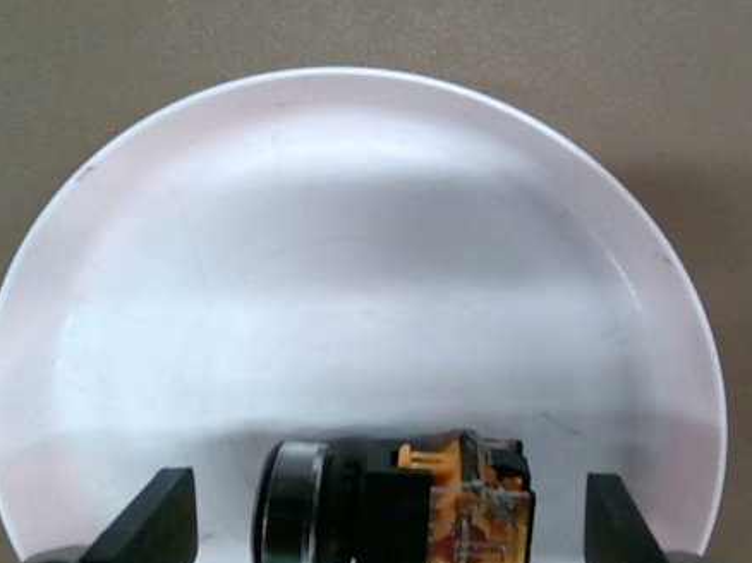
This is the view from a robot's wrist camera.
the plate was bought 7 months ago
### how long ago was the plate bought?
7 months ago

### Estimate the left/right move needed to align the gripper with the spot at pixel 402,529.
Should be 0.2cm to the right.

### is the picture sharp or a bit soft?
a bit soft and grainy

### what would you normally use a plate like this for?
serving or holding food

### What's the lateral misalignment of the spot at pixel 352,265 relative to the jaws?
For the spot at pixel 352,265: 1.2cm to the left.

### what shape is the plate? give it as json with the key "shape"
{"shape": "round"}

